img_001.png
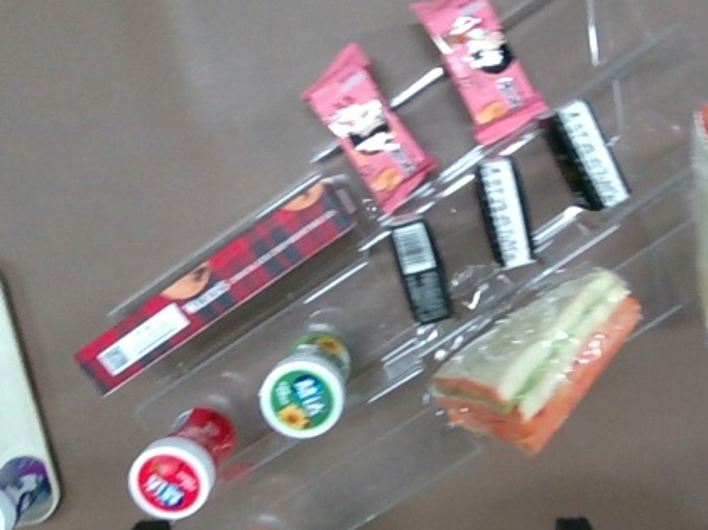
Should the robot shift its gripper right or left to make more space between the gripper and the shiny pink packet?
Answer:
Left.
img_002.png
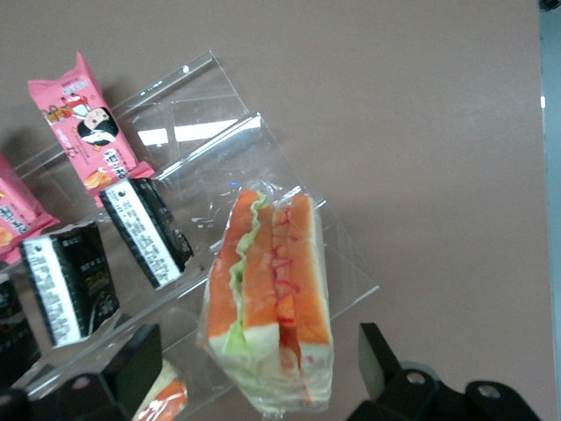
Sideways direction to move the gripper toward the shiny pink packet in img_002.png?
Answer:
Left.
